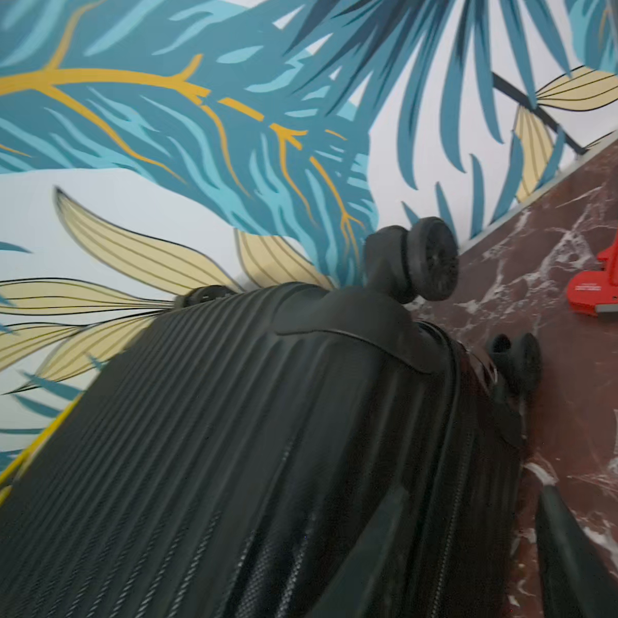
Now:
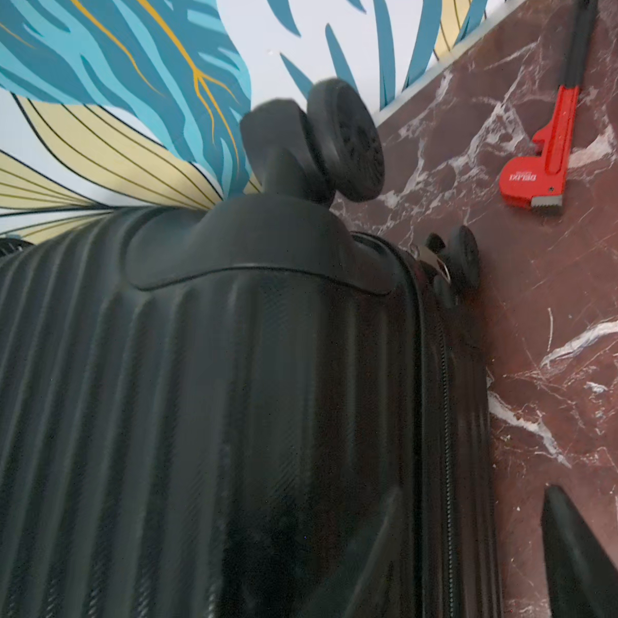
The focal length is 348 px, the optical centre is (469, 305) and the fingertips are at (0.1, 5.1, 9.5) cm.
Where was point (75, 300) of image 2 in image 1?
[242, 334]
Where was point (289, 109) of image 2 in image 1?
[395, 232]
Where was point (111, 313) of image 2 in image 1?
[256, 345]
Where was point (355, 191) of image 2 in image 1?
[428, 294]
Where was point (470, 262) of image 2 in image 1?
[528, 362]
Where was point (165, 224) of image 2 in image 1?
[304, 295]
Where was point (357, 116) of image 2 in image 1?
[441, 242]
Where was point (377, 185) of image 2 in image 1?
[446, 290]
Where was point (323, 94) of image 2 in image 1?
[420, 227]
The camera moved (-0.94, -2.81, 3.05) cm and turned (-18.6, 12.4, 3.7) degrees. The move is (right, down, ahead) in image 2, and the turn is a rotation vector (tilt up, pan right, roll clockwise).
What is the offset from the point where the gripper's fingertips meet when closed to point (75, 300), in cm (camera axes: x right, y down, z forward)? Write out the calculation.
Same point in image 1: (242, 334)
Lens distortion: small, but non-square pixels can throw off triangulation
Depth ≈ 12.6 cm
Right of the camera ≈ -14.4 cm
Down from the camera ≈ -0.1 cm
Offset = (right, down, depth) - fingertips = (-14.4, -0.1, 12.6) - (0.1, 5.1, 9.5) = (-14.5, -5.2, 3.1) cm
Would the fingertips close on that exact spot? no
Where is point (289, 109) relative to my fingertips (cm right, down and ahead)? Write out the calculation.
Same point in image 1: (395, 232)
Lens distortion: small, but non-square pixels can throw off triangulation
Depth ≈ 14.6 cm
Right of the camera ≈ -7.6 cm
Down from the camera ≈ -7.7 cm
Offset = (right, down, depth) - fingertips = (-7.6, -7.7, 14.6) - (0.1, 5.1, 9.5) = (-7.7, -12.8, 5.1) cm
Would the fingertips close on that exact spot? no
